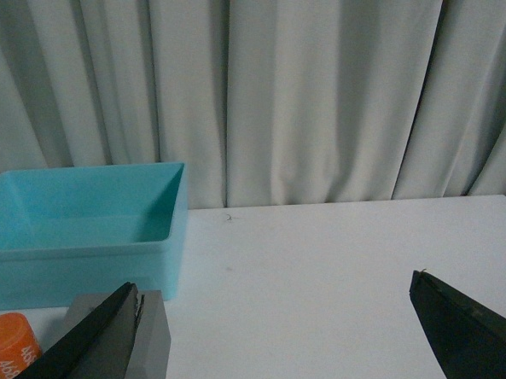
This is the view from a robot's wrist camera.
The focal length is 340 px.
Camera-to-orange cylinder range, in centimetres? 30.4
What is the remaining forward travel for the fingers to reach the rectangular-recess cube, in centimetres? 12.2
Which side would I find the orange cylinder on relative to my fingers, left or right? left
